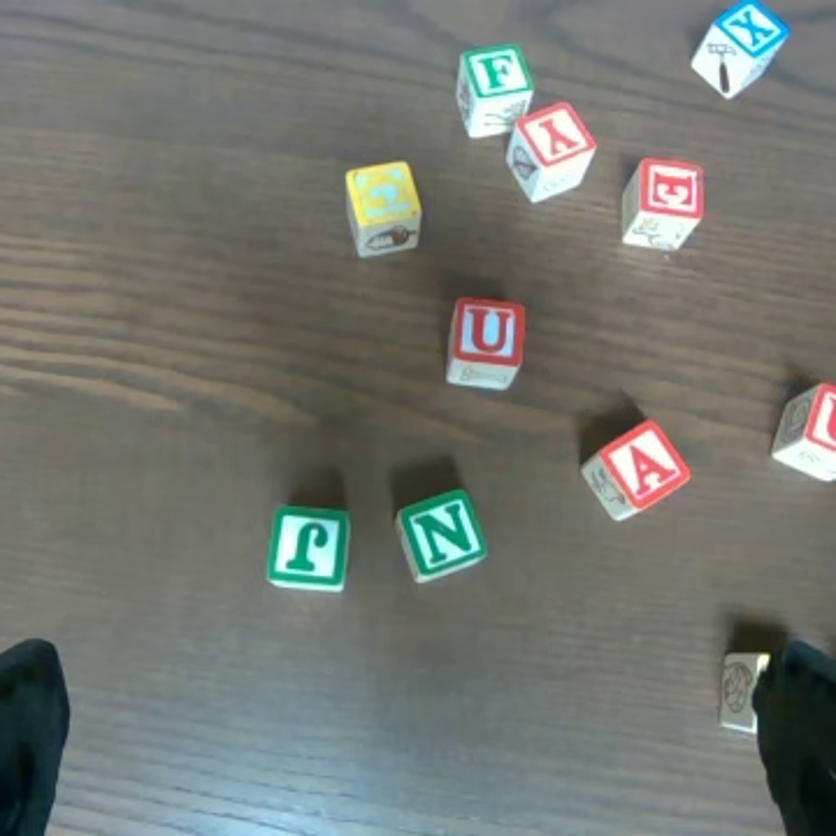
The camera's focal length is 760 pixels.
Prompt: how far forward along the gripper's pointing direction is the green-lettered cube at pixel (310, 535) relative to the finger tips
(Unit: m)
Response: Approximately 0.180 meters

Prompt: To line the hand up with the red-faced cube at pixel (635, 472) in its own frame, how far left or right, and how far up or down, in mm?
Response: 97 millimeters to the right, 87 millimeters down

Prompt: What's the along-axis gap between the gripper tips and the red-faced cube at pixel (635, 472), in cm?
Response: Approximately 20.4 centimeters

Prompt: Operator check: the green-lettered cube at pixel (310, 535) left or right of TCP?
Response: Left

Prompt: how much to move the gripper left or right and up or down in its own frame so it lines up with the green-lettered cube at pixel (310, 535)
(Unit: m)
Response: 0.038 meters to the left, 0.103 meters down

